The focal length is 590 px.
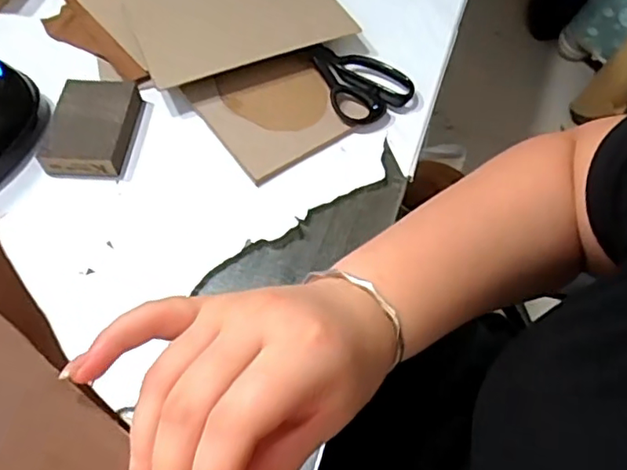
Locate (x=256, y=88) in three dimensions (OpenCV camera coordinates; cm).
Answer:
(-5.7, -14.7, 58.7)

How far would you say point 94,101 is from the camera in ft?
1.85

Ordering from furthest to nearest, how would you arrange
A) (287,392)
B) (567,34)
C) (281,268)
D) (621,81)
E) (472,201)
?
1. (567,34)
2. (621,81)
3. (281,268)
4. (472,201)
5. (287,392)

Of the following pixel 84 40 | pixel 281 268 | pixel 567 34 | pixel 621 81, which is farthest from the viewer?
pixel 567 34

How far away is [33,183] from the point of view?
538 millimetres

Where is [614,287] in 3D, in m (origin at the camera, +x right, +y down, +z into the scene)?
(0.140, 0.024, 0.273)

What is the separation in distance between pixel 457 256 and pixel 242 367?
0.526 feet

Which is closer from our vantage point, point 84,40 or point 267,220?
point 267,220

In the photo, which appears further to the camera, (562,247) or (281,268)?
(281,268)

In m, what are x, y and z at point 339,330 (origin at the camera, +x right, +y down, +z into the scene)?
(0.011, 0.041, 0.255)

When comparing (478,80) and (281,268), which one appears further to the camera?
(478,80)

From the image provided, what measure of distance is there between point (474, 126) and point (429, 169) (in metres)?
0.73

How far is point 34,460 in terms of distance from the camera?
232 millimetres

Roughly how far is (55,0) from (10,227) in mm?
306

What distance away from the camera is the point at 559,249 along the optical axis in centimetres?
37.3

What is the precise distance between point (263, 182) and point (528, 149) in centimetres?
23.3

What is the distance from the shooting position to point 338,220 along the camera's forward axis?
20.29 inches

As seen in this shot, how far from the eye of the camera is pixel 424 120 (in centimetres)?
56.4

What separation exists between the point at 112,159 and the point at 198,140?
0.08 meters

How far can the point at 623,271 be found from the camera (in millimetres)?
279

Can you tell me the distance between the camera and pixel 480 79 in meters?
1.60

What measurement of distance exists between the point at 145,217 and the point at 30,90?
0.18 meters

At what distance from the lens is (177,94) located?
1.905 feet
